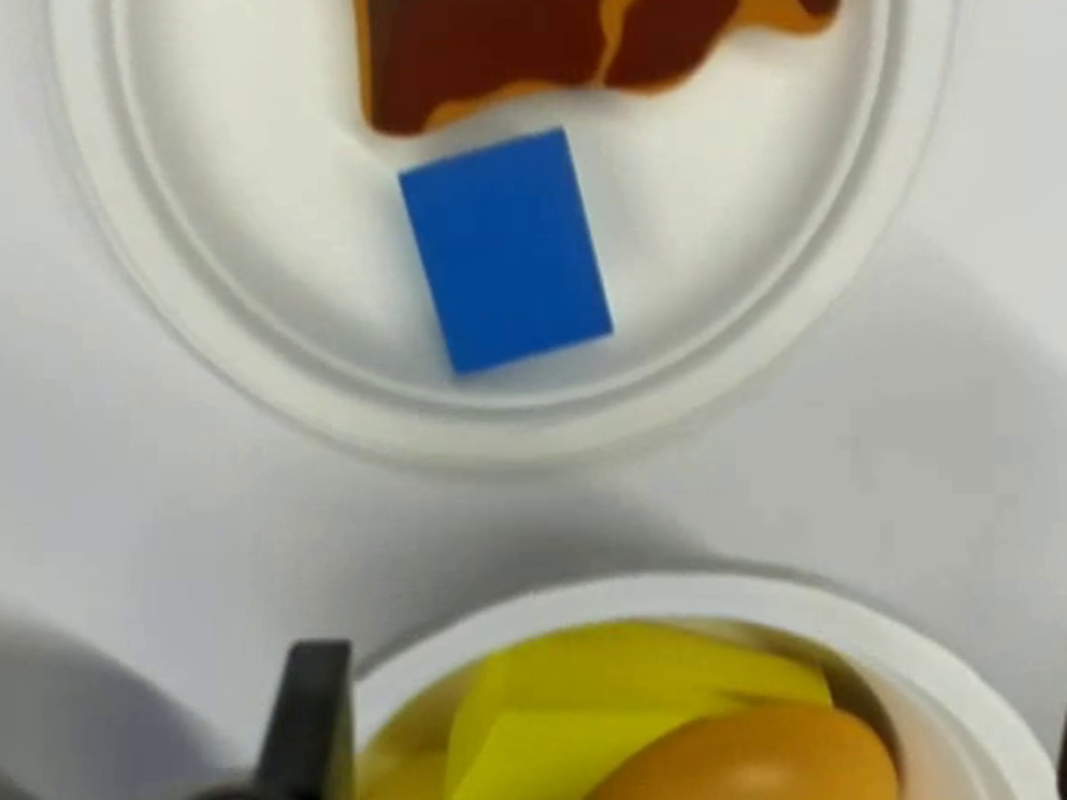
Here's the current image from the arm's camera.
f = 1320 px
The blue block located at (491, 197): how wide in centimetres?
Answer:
3.0
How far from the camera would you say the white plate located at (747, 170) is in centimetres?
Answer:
24.9
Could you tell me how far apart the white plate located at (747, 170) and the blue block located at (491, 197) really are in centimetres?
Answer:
5.1
